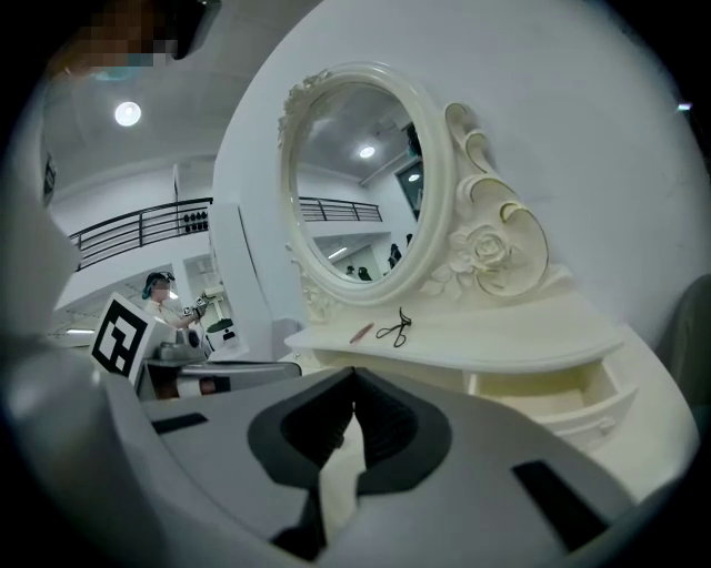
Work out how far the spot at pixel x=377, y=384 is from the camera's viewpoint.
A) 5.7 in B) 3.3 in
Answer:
B
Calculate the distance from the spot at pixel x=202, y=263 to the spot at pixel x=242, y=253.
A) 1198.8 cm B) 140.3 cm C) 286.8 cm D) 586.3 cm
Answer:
C
